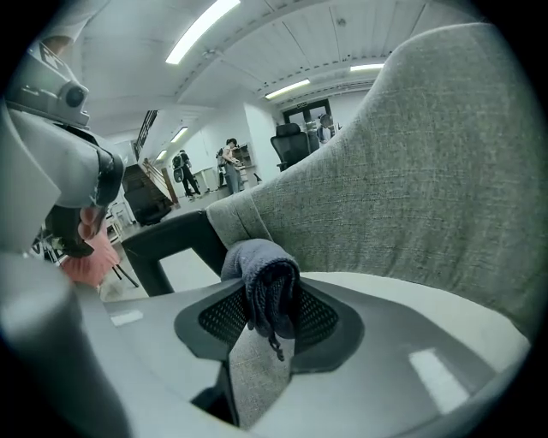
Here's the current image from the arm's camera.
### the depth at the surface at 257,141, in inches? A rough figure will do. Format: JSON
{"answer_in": 119}

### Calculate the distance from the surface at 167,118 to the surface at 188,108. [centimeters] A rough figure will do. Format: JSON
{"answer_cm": 96}

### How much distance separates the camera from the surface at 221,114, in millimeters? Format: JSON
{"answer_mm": 2856}

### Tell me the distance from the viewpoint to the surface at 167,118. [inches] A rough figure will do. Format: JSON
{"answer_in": 101}

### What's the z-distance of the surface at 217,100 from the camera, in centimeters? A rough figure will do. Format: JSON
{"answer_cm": 266}

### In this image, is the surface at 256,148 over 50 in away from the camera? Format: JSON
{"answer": true}

